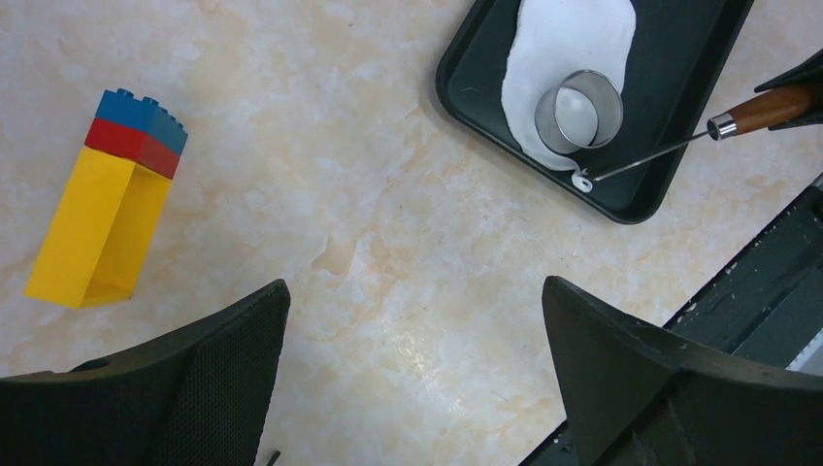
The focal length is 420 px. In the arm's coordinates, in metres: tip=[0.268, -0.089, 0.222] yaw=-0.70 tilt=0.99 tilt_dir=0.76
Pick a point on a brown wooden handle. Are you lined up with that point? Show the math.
Brown wooden handle: pixel (778, 106)
Where the gripper would land if lowered straight down: (377, 283)
Gap right in the picture ≈ 0.280 m
Gap up in the picture ≈ 0.129 m
Picture right, in the arm's axes = (cos(yaw), sin(yaw)) = (cos(-0.70), sin(-0.70)) = (0.765, -0.644)
Picture up, in the arm's axes = (-sin(yaw), cos(yaw)) = (0.644, 0.765)
Move = gap right × picture right + gap up × picture up = 0.280 × (0.765, -0.644) + 0.129 × (0.644, 0.765) = (0.297, -0.082) m
Goal = tip + move = (0.268, -0.089) + (0.297, -0.082) = (0.565, -0.171) m
Length of the move = √(0.297² + (-0.082)²) = 0.308 m
Lined up (within 0.02 m)? 0.308 ≥ 0.02, so no
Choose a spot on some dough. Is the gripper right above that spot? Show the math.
Dough: pixel (576, 33)
Where the gripper would land if lowered straight down: (377, 283)
Gap right in the picture ≈ 0.185 m
Gap up in the picture ≈ 0.238 m
Picture right, in the arm's axes = (cos(yaw), sin(yaw)) = (cos(-0.70), sin(-0.70)) = (0.765, -0.644)
Picture up, in the arm's axes = (-sin(yaw), cos(yaw)) = (0.644, 0.765)
Move = gap right × picture right + gap up × picture up = 0.185 × (0.765, -0.644) + 0.238 × (0.644, 0.765) = (0.295, 0.063) m
Goal = tip + move = (0.268, -0.089) + (0.295, 0.063) = (0.563, -0.026) m
Length of the move = √(0.295² + 0.063²) = 0.302 m
Lined up (within 0.02 m)? 0.302 ≥ 0.02, so no
